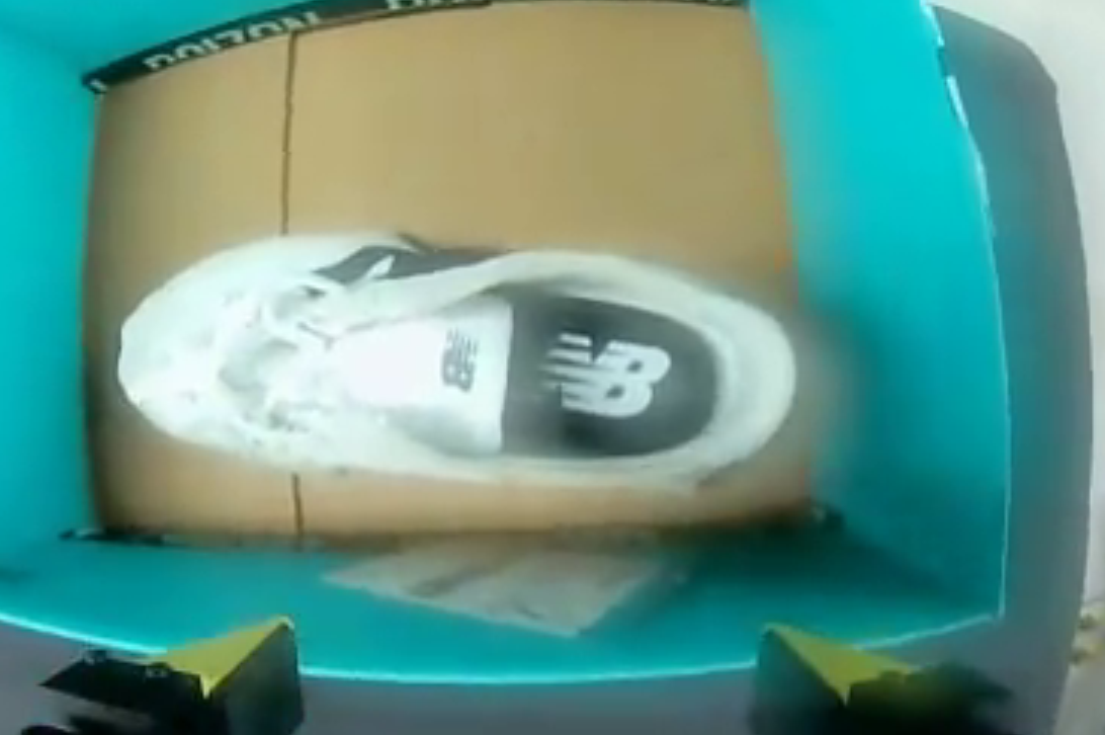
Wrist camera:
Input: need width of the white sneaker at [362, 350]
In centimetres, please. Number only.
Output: 7.3
